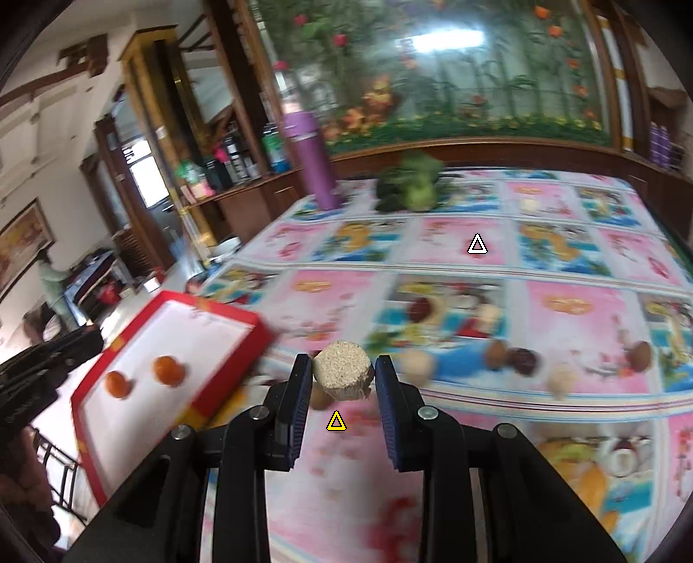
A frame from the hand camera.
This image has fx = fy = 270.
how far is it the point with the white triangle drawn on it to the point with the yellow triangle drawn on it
10.5 inches
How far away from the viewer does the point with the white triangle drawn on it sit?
12.0 inches
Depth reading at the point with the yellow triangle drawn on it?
7.1 inches
